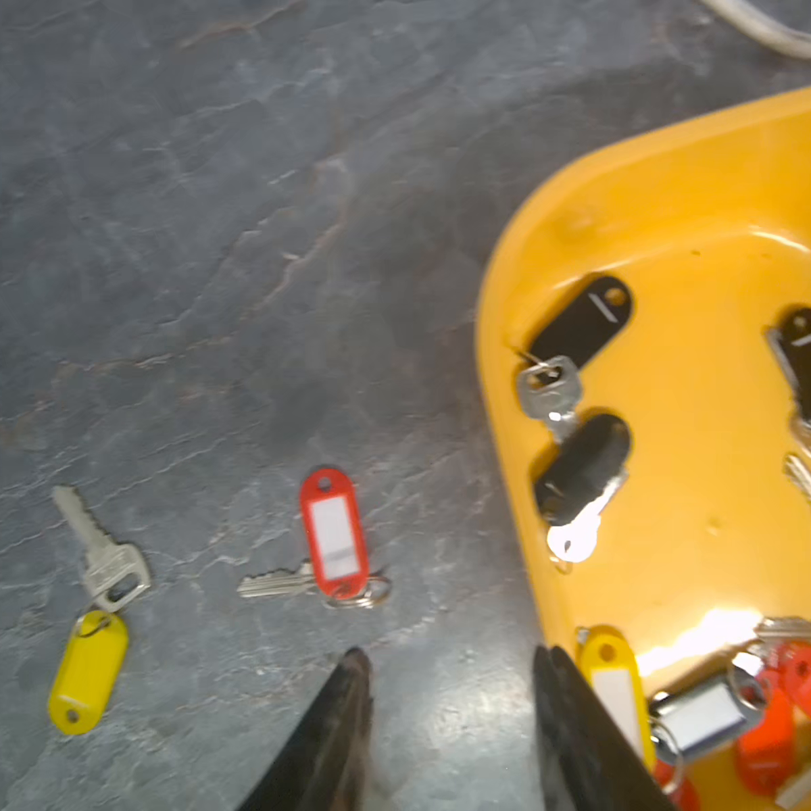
Does the silver key @ (115,561) lie within pixel columns width / 2 to width? Answer in JSON. Answer: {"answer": "no"}
Which sideways error, right or left from the camera's view, does the black-tagged key @ (588,463) have when the gripper is the reference? Answer in JSON. Answer: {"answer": "right"}
If the picture were rotated 90 degrees to the right, would the silver key @ (115,561) sit above or below the black-tagged key @ (588,463)? Answer in JSON. Answer: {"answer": "above"}
